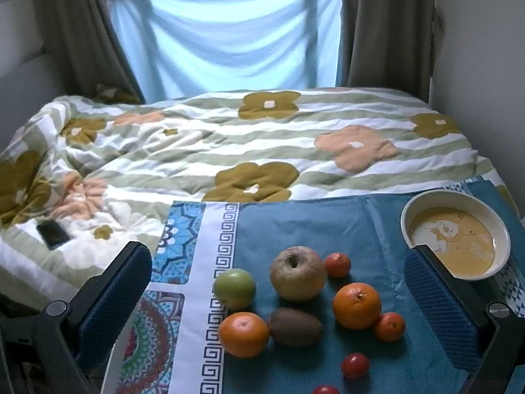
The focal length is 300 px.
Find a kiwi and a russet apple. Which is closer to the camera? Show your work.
Kiwi: at (296, 327), depth ≈ 30.4 cm
Russet apple: at (298, 272), depth ≈ 34.2 cm
Compare the depths: 30.4 < 34.2
Closer: kiwi
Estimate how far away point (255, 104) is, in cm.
132.6
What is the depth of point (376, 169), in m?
0.93
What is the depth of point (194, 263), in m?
0.42
